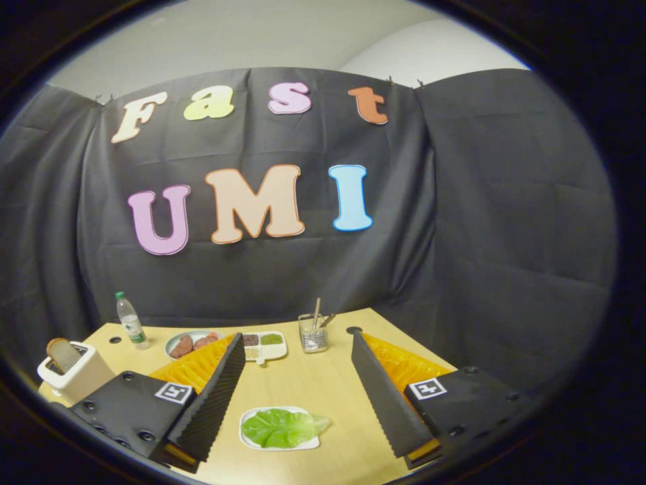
<question>What's the range from the camera to the bench at <309, 381>?
Options: 165.4 centimetres | 44.2 centimetres | 85.5 centimetres | 22.9 centimetres</question>
<answer>44.2 centimetres</answer>
<question>I'd like the distance from the camera to point <256, 184>.
Options: 85.4 centimetres | 146.7 centimetres | 49.7 centimetres | 29.0 centimetres</question>
<answer>85.4 centimetres</answer>
<question>For this image, determine the depth of point <185, 342>.
Options: 22.2 centimetres | 34.5 centimetres | 53.8 centimetres | 83.9 centimetres</question>
<answer>53.8 centimetres</answer>
<question>From the camera, how far is point <284, 371>?
Options: 48.4 centimetres | 86.3 centimetres</question>
<answer>48.4 centimetres</answer>
<question>How far is point <416, 325> from where the picture was taken?
Options: 99.0 centimetres | 352.1 centimetres | 52.5 centimetres | 186.7 centimetres</question>
<answer>99.0 centimetres</answer>
<question>what depth is point <117, 244> at
Options: 31.1 centimetres | 66.6 centimetres</question>
<answer>66.6 centimetres</answer>
